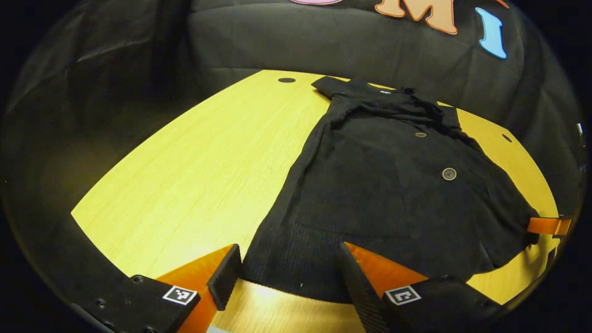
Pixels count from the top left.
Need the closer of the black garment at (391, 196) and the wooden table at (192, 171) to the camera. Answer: The black garment.
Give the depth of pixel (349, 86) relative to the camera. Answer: 15.8 inches.
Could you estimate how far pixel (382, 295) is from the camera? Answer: 2.7 inches.
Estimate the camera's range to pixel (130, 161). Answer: 8.9 inches.
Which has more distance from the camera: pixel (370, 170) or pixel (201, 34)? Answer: Pixel (201, 34).
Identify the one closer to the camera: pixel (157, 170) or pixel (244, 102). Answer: Pixel (157, 170).
